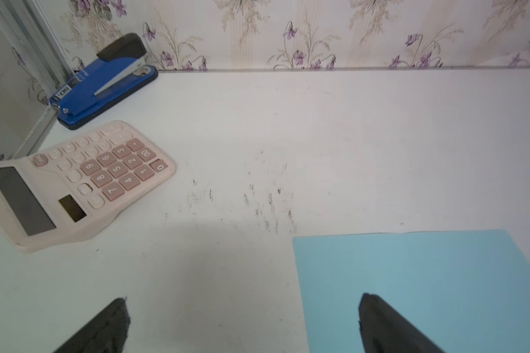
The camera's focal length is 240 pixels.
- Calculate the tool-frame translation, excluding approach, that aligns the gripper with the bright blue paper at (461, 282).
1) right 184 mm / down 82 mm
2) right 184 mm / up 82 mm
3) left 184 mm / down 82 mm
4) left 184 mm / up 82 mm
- 1
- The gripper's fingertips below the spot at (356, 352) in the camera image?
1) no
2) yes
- 1
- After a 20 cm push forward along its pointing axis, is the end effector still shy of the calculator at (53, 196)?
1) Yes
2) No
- 2
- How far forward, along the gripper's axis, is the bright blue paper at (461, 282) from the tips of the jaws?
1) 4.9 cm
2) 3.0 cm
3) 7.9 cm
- 3
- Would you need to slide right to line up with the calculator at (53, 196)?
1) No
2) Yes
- 1
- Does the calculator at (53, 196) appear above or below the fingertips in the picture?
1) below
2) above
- 2
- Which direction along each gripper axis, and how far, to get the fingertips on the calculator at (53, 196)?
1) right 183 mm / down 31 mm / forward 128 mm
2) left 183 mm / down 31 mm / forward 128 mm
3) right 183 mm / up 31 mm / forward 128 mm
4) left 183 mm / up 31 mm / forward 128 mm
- 2
